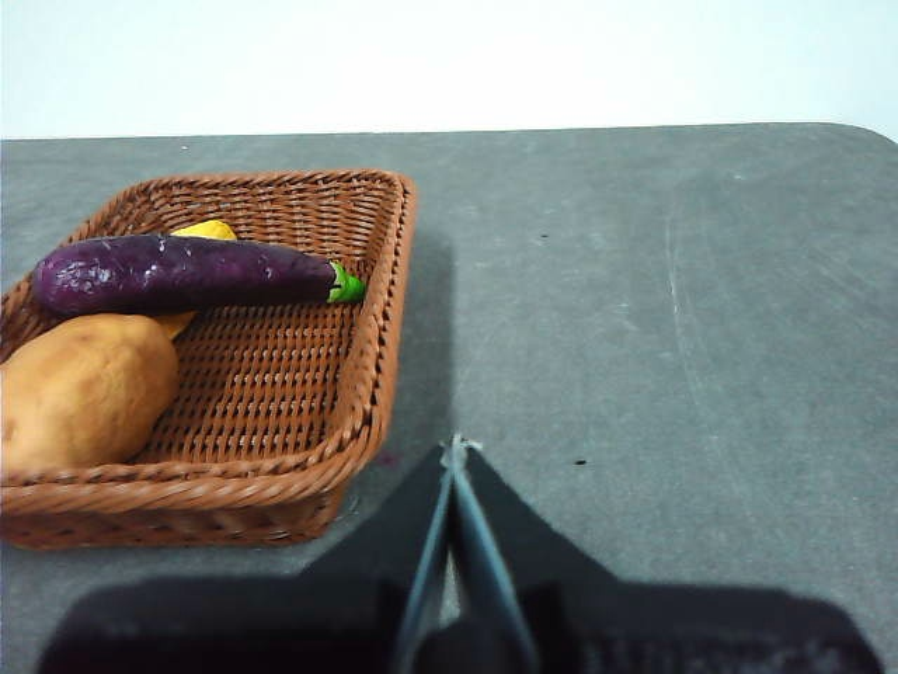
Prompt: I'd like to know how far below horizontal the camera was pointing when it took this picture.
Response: about 35 deg

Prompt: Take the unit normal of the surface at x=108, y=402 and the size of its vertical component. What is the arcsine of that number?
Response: about 26 deg

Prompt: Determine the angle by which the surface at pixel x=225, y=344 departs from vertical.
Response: about 90 deg

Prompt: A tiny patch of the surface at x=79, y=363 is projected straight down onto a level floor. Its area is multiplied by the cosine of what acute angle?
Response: about 19 deg

